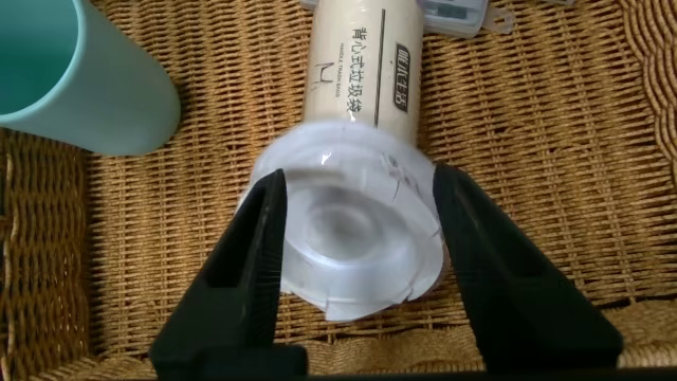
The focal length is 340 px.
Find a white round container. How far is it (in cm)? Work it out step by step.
Pixel: (363, 260)
Opposite edges: (327, 121), (381, 309)
Span in pixels = √((381 − 327)² + (309 − 121)²) = 196 px
Real span ≈ 9.8 cm
Distance = focal length × real span / span in pixels = 340 × 9.8 / 196 = 17.0 cm
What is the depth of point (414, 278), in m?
0.17
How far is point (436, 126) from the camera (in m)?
0.23
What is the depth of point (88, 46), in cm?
16.0
